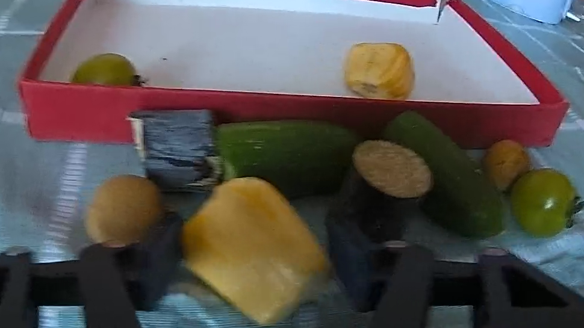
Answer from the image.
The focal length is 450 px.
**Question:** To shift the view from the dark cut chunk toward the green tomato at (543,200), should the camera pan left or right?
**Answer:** right

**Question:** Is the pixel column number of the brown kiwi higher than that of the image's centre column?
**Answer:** no

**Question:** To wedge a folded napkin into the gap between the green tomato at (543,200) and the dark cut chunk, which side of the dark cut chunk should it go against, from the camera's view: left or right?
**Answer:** right

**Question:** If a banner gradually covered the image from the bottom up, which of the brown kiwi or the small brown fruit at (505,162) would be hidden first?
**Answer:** the brown kiwi

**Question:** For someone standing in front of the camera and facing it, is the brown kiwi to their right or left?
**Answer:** right

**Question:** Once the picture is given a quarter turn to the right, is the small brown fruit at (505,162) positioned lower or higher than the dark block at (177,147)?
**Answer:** lower

